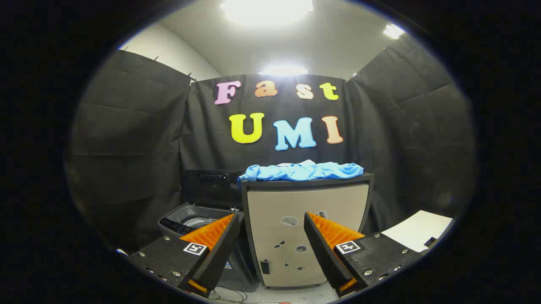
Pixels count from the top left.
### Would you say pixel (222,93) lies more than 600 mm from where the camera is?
Yes.

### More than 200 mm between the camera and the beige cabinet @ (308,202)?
Yes.

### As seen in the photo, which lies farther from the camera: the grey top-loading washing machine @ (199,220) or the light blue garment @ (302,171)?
grey top-loading washing machine

